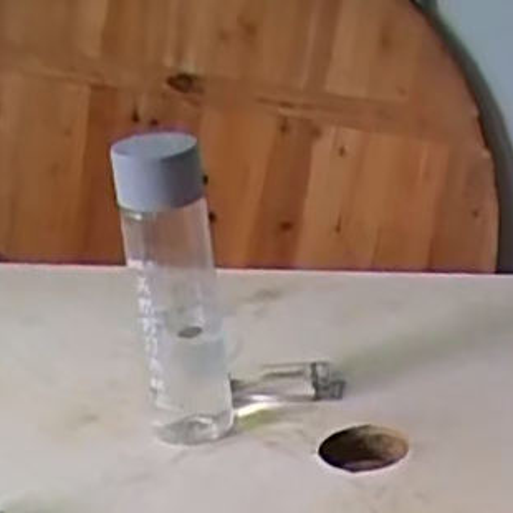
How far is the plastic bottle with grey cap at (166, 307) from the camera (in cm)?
65.4
